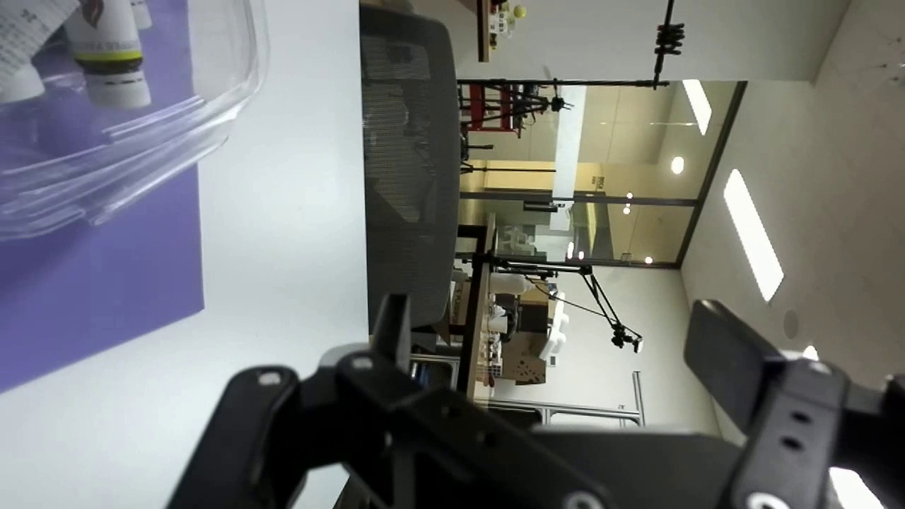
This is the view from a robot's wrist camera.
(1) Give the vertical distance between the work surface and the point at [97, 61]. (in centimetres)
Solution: roughly 4.5 centimeters
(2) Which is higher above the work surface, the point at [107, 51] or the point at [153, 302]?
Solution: the point at [107, 51]
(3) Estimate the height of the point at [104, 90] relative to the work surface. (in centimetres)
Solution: roughly 4.3 centimeters
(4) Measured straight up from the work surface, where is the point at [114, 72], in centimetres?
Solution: roughly 4.8 centimeters
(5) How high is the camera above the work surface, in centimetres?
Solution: roughly 21.1 centimeters
